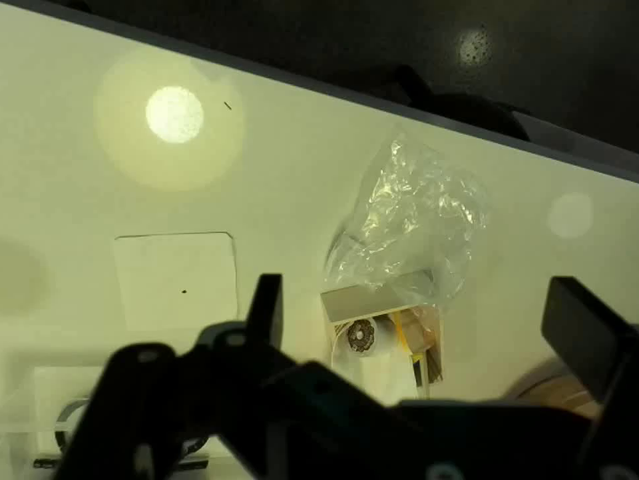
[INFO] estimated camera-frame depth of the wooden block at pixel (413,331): 0.57 meters.
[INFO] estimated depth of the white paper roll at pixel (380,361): 0.57 meters.
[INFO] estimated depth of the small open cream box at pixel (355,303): 0.56 meters.
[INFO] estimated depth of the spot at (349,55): 1.24 meters.
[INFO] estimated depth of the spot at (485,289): 0.63 meters.
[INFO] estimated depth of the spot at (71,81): 0.44 meters.
